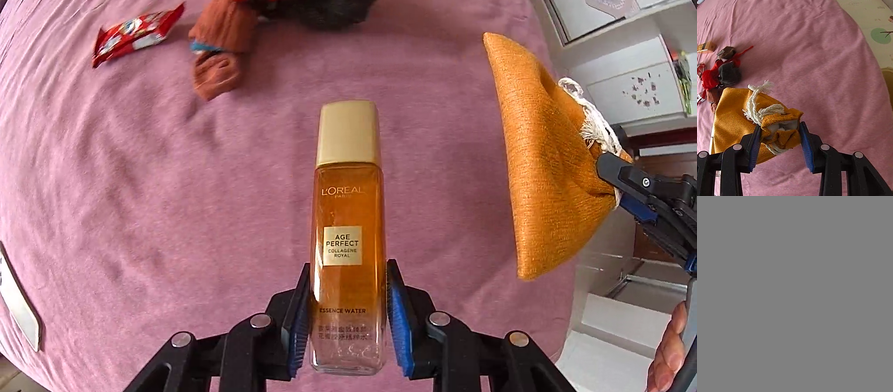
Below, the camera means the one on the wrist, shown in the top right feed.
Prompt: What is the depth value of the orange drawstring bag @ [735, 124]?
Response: approximately 14.2 centimetres

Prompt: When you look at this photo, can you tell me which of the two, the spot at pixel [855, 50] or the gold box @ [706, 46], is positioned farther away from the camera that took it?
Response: the gold box @ [706, 46]

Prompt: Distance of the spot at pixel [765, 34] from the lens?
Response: approximately 28.6 centimetres

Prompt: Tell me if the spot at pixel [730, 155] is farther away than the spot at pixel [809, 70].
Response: no

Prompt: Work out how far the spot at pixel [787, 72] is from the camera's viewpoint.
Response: approximately 25.4 centimetres

